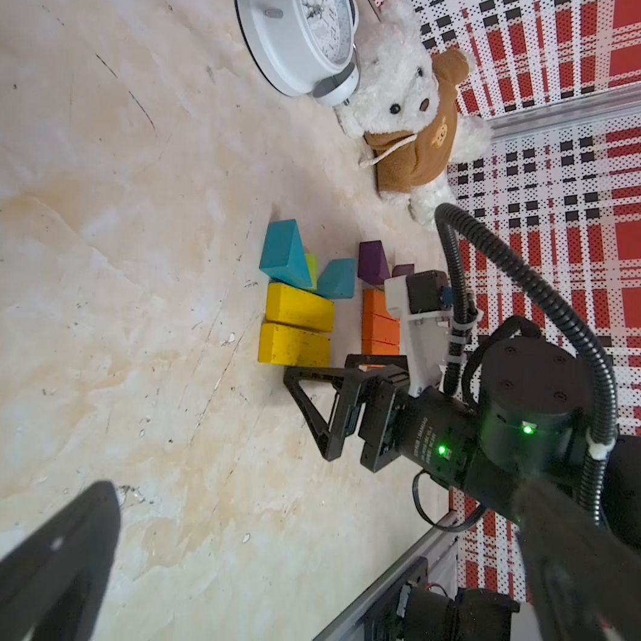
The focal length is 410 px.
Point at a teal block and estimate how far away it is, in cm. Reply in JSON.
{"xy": [283, 256], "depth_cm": 33.5}
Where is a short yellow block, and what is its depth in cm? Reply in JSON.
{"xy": [300, 310], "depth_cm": 36.5}
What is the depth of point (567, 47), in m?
0.697
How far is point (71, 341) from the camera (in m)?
0.213
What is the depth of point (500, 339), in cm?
28.2
